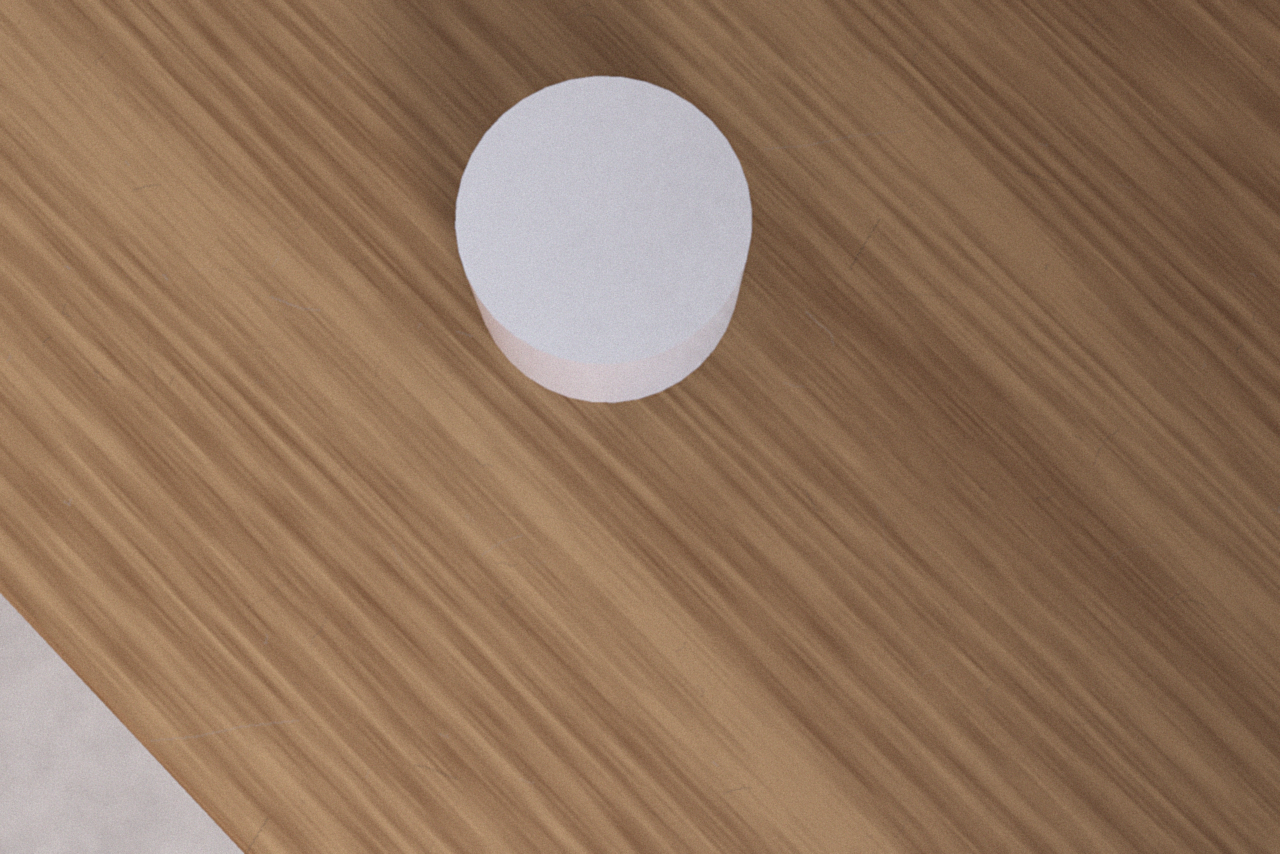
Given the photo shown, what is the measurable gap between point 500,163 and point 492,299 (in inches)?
1.01

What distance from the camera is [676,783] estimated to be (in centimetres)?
37.2

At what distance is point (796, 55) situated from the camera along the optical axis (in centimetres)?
39.5

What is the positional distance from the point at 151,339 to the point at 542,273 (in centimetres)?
9.2

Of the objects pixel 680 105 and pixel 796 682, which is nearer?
pixel 680 105

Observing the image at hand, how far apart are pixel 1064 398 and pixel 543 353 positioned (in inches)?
4.39

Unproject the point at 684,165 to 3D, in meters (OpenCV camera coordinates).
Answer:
(0.008, -0.048, 0.348)

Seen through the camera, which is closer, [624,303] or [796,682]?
[624,303]

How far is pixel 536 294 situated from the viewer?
34.4cm

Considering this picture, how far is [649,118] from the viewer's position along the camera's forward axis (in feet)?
1.146

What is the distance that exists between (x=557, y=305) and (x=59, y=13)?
0.443ft

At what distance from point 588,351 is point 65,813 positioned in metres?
1.022

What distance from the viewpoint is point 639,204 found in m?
0.347

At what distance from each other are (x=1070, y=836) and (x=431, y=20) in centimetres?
21.1

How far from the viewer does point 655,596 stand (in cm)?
37.8

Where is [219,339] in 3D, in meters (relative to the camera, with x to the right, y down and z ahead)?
(-0.086, -0.018, 0.386)

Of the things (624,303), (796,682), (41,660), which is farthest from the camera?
(41,660)

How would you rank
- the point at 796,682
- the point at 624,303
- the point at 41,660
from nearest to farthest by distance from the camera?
1. the point at 624,303
2. the point at 796,682
3. the point at 41,660

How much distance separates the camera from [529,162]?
34.8 centimetres

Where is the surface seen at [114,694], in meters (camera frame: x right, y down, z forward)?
(-0.104, 0.053, 0.375)

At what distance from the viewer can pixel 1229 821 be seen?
0.372 meters

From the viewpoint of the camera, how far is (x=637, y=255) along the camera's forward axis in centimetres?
34.5
